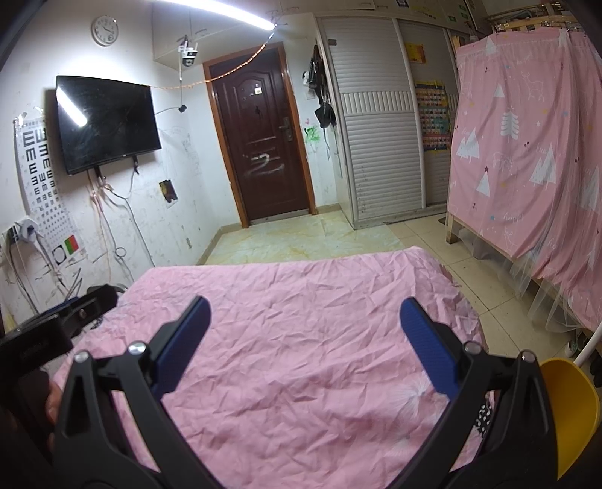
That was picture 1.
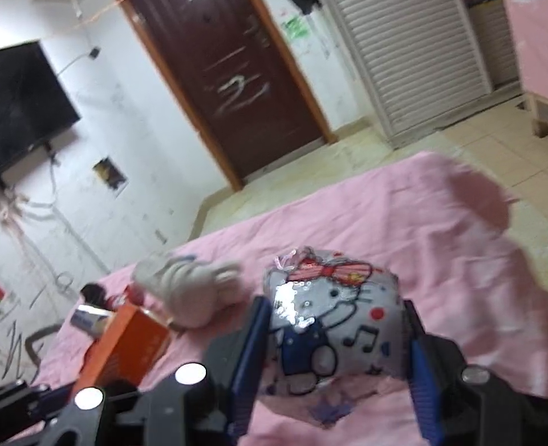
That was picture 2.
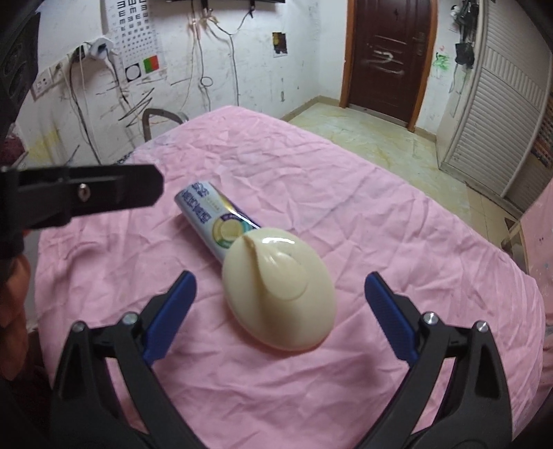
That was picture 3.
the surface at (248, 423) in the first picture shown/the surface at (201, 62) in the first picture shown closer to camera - The surface at (248, 423) in the first picture shown
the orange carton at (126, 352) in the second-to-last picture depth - 16 cm
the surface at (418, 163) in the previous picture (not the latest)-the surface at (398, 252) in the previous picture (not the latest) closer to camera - The surface at (398, 252) in the previous picture (not the latest)
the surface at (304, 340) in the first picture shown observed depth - 24 cm
